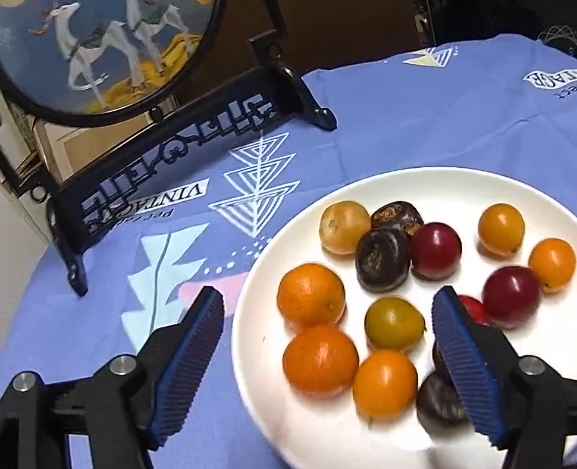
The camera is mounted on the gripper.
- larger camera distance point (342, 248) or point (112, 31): point (112, 31)
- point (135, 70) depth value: 36 cm
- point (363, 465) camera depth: 17 cm
